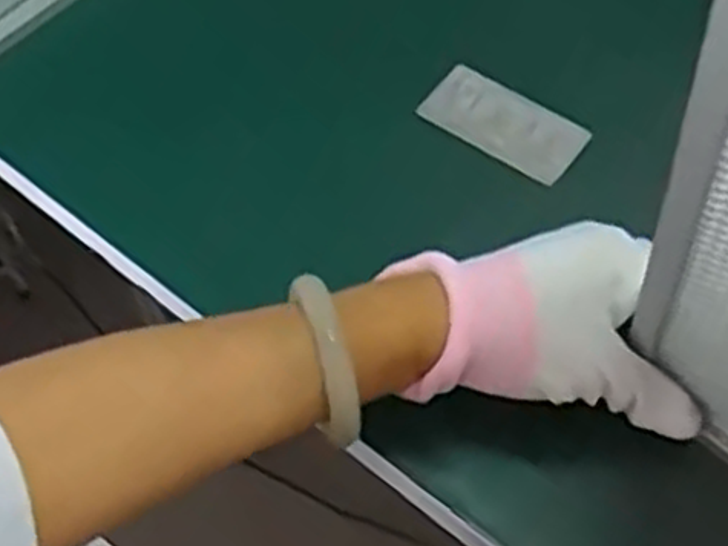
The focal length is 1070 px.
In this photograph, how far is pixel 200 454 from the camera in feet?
1.181

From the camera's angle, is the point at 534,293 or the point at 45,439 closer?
the point at 45,439

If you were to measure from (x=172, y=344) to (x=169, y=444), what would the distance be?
0.118 ft

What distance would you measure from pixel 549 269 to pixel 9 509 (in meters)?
0.208

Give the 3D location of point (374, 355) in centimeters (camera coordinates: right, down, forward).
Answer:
(0.4, 3.0, 39.1)

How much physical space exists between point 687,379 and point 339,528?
1.802ft

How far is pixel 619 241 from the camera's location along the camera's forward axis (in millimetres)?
404

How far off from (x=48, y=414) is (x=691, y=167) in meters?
0.207

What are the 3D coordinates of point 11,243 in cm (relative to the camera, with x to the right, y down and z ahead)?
(-40.3, -3.4, 122.7)

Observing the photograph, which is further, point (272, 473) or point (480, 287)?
point (272, 473)

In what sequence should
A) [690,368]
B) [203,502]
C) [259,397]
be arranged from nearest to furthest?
1. [259,397]
2. [690,368]
3. [203,502]

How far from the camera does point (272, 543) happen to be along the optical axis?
34.83 inches

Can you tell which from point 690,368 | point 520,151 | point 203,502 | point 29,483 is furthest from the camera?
point 203,502

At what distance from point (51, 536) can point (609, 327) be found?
21.4 centimetres

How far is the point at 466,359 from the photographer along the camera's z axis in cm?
39.2

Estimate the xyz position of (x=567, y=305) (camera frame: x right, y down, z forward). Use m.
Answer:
(0.076, 0.012, 0.399)

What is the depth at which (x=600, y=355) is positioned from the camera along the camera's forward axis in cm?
40.3

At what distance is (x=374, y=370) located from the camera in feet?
1.287

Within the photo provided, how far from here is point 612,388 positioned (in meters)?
0.407

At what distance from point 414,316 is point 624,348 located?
0.083 metres

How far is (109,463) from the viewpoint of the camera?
0.343 meters

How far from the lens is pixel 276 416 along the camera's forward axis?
0.369 m

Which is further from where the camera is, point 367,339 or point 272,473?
point 272,473
